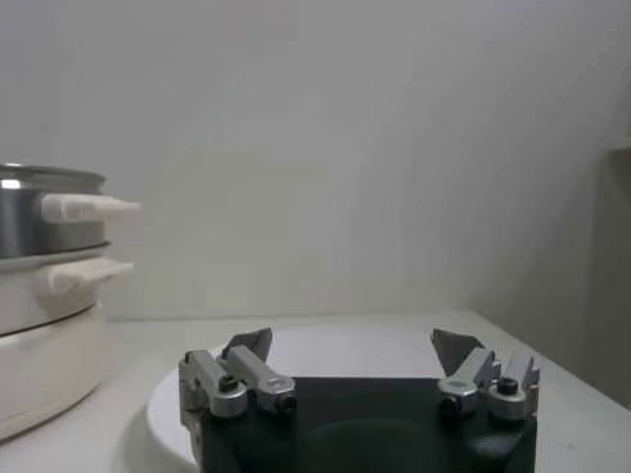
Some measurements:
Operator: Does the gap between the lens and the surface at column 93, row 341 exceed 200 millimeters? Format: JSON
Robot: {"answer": true}
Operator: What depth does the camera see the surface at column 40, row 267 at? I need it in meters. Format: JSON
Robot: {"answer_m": 0.357}
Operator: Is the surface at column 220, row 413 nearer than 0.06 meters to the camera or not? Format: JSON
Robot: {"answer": false}
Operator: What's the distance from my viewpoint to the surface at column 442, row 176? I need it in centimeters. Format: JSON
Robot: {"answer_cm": 74.8}
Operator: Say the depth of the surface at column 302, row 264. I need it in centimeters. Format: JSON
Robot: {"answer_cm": 73.9}
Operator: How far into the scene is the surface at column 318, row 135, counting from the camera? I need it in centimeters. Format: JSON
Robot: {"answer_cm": 72.0}
